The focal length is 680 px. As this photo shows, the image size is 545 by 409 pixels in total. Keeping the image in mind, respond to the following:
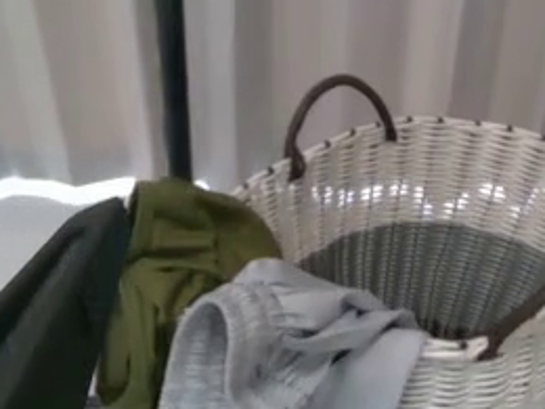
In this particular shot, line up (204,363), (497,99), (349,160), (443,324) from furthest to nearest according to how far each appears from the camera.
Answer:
(497,99), (443,324), (349,160), (204,363)

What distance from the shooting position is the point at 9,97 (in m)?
1.398

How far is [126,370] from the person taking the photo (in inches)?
22.63

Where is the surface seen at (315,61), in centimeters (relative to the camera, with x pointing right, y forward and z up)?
(8.7, 133.7, 27.7)

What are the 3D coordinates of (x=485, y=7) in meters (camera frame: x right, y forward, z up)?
(0.400, 1.254, 0.368)

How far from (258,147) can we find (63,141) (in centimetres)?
39.6

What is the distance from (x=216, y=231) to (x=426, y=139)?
33.5 centimetres

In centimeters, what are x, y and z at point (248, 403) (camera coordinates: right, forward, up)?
(-1.6, 46.8, -13.9)

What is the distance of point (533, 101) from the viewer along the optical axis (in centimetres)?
134.6

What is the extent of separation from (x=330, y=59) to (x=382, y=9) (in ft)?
0.450

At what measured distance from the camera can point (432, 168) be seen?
0.817m

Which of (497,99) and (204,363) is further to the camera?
(497,99)

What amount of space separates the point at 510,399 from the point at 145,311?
30.6 centimetres

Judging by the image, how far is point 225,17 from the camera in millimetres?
1277

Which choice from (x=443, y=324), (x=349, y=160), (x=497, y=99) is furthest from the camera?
(x=497, y=99)

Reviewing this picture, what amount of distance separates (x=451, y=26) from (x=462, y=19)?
0.023 meters

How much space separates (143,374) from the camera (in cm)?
56.4

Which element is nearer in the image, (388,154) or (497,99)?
(388,154)

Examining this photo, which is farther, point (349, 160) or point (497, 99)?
point (497, 99)

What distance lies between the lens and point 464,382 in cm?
51.3

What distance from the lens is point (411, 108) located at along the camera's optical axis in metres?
1.378

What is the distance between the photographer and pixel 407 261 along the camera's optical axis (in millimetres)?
882

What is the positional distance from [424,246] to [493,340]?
392 mm
